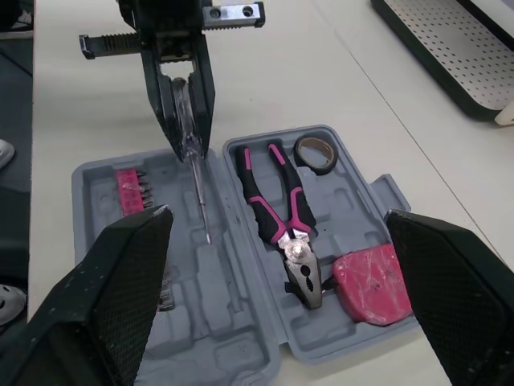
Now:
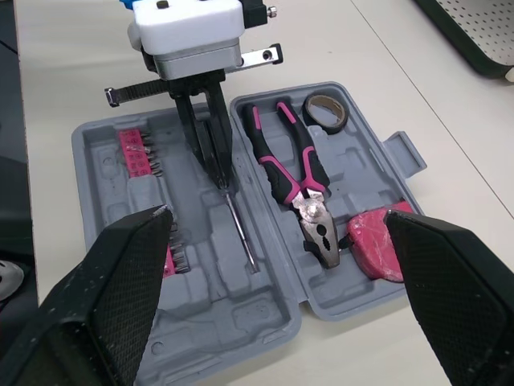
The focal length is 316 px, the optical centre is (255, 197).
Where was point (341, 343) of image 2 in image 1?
out of view
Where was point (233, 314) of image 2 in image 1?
[215, 353]
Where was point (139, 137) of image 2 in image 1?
[135, 176]
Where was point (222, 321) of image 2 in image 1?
[203, 360]
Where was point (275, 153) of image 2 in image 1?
[263, 194]
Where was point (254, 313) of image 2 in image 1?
[235, 353]
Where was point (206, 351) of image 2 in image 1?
out of view
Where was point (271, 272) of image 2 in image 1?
[253, 312]
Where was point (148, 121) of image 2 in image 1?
[145, 161]
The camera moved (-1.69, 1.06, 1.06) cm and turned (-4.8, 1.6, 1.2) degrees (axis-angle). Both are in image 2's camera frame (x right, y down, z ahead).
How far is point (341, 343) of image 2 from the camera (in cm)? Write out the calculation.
Same point in image 1: out of view, so can't triangulate
Depth by eye ≈ 21.6 cm
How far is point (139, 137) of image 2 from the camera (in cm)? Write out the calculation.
Same point in image 1: (135, 176)
Lens distortion: small
Without the rotation = (135, 176) rotated by (4.8, -1.6, -1.2) degrees = (123, 151)
Disparity in x = 123 - 139 = -16 px
Pixels from centre = 123 - 255 = -132 px
Depth = (focal length × move right - pixels from centre × move ahead) / disparity = (316 × (-1.69) - (-132) × 1.06) / (-16) = (-534.04 - (-139.92)) / (-16) = -394.12 / (-16) = 24.6 cm
